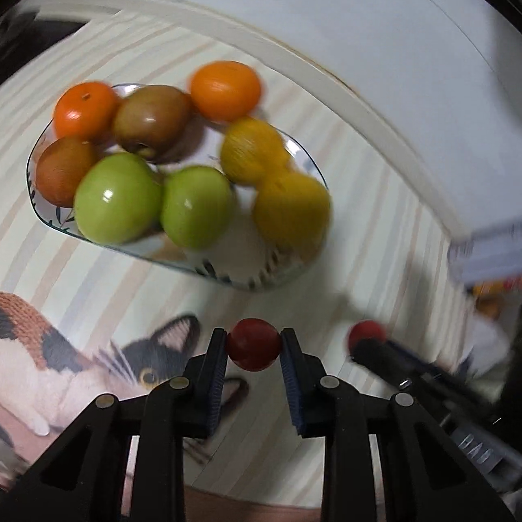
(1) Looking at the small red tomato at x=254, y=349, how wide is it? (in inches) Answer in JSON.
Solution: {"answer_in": 1.0}
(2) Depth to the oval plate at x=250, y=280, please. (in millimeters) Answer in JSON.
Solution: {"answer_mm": 201}
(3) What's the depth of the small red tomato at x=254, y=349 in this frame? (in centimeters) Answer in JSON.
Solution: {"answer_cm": 11.2}
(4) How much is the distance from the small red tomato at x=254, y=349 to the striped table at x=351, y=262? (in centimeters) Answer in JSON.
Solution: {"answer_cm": 18.1}
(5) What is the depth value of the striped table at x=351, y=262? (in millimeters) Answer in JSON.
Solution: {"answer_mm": 252}
